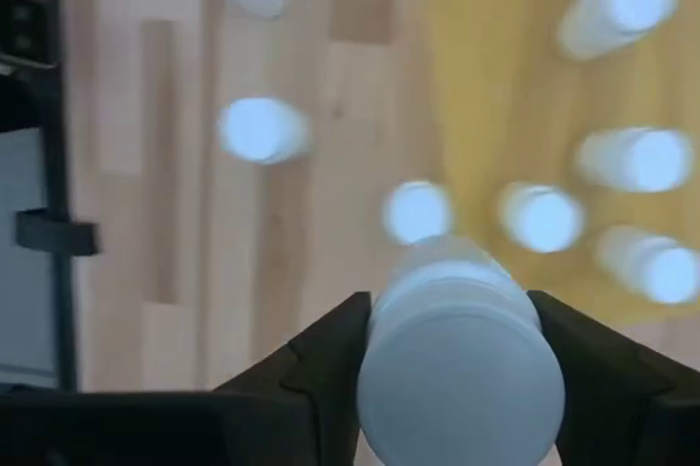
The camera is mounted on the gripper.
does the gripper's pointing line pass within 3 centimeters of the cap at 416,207 Yes
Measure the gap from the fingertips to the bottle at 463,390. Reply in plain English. The bottle at 463,390 is 3.8 centimeters away.
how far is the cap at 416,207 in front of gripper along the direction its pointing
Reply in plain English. The cap at 416,207: 14.0 centimeters.
